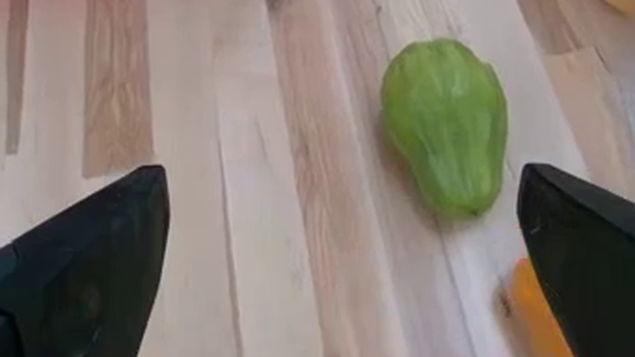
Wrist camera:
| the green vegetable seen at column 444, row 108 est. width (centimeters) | 6.7 |
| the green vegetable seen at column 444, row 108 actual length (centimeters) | 10.0 |
